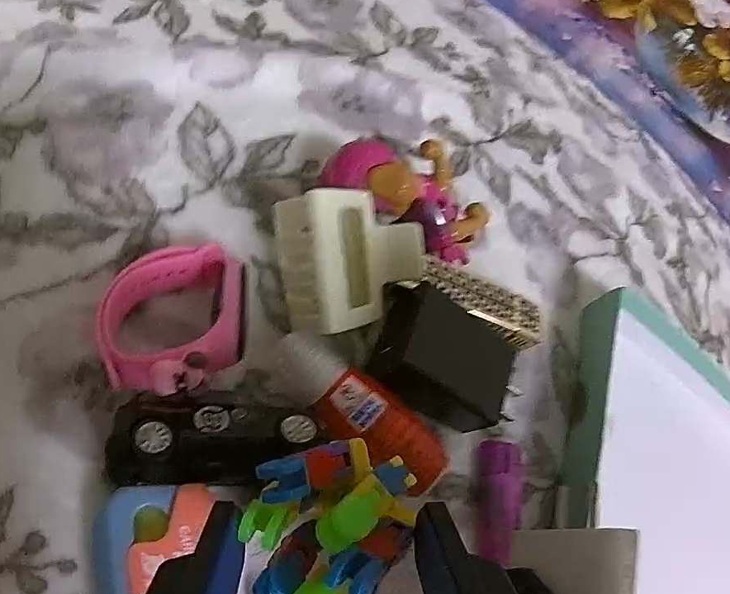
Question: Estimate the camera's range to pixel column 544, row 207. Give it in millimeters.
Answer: Roughly 293mm from the viewpoint.

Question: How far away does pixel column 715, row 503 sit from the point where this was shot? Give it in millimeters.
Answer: Roughly 270mm.

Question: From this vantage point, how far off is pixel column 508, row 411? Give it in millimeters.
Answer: Looks like 224mm.

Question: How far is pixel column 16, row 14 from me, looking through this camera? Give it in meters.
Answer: The camera is 0.211m from pixel column 16, row 14.

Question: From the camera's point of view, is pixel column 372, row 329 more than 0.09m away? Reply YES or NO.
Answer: YES

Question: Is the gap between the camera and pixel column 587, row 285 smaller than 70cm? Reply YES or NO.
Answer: YES

